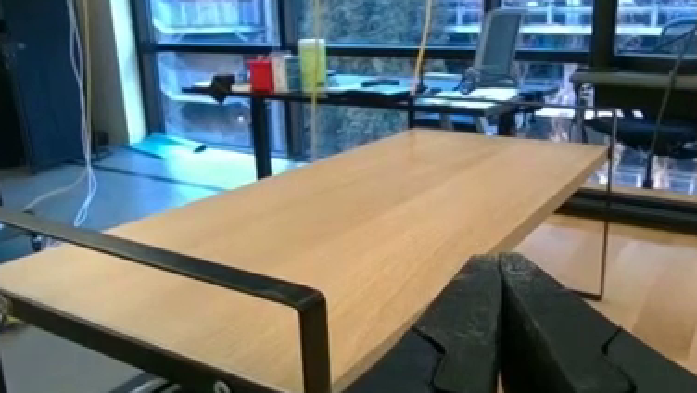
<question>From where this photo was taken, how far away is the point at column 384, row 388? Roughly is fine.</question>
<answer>6cm.</answer>
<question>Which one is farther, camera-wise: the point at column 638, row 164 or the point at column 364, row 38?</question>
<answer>The point at column 364, row 38.</answer>
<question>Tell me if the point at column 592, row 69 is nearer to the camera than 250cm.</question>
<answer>Yes.</answer>
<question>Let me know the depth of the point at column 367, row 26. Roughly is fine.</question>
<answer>349cm.</answer>
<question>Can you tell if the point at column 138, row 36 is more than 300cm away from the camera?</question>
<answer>Yes.</answer>
